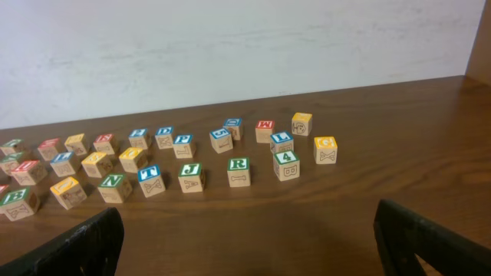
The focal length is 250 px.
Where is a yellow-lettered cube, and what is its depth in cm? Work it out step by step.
Pixel: (133, 159)
Endpoints: (122, 165), (145, 154)
Size in pixels = √((145 − 122)² + (165 − 154)²) = 25 px
Physical size ≈ 4.1 cm
Distance = focal length × physical size / size in pixels = 250 × 4.1 / 25 = 41.0 cm
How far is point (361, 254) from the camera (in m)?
0.250
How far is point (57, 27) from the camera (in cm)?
52.3
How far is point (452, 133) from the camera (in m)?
0.406
